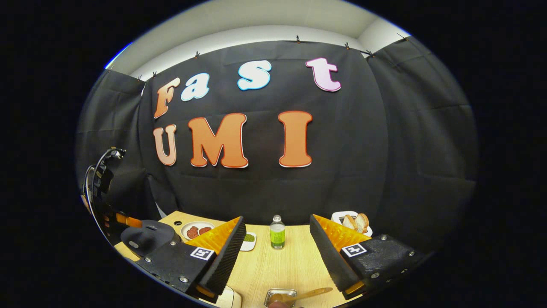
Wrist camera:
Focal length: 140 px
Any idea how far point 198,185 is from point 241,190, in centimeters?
The distance is about 27.6 cm.
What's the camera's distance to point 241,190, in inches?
Approximately 27.1 in.
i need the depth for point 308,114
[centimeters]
Point 308,114 sits about 62.3 cm away.
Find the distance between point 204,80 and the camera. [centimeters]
About 60.4 cm.
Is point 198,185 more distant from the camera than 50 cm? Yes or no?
Yes.
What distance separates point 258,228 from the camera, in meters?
The depth is 0.626 m.
